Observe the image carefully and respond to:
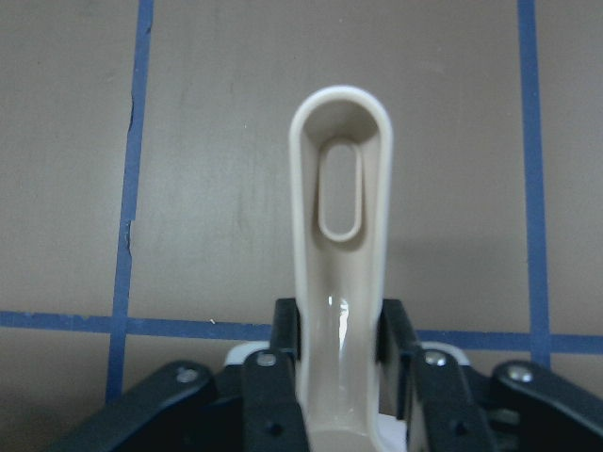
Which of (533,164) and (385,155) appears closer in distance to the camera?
(385,155)

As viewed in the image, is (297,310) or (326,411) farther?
(326,411)

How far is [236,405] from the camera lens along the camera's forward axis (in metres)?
0.10

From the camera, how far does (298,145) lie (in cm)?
14.7

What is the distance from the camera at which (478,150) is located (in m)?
0.25

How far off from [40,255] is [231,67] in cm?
17.4

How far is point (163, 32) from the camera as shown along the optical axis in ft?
0.98

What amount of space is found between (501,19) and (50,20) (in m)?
0.31

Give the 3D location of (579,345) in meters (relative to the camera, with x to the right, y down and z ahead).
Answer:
(0.142, 0.063, 0.225)

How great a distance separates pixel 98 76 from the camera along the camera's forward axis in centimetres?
30.1

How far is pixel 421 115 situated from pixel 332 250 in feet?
0.44

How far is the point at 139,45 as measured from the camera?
299 mm

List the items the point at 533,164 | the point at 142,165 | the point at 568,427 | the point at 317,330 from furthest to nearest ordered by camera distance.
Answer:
the point at 142,165 → the point at 533,164 → the point at 317,330 → the point at 568,427

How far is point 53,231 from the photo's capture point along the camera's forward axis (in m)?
0.28

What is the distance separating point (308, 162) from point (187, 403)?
9.2cm

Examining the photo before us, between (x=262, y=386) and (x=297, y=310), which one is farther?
(x=297, y=310)

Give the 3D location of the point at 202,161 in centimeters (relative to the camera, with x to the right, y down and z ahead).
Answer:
(-6.6, -4.0, 27.7)

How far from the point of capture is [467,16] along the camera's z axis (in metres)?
0.27

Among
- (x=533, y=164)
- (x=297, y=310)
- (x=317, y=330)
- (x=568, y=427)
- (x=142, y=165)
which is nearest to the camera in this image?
(x=568, y=427)

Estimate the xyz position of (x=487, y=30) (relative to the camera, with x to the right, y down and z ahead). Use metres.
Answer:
(0.111, -0.119, 0.266)

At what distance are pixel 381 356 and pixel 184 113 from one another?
21.1 centimetres

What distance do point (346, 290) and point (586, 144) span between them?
0.18 metres

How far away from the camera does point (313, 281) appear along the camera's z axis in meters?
0.16
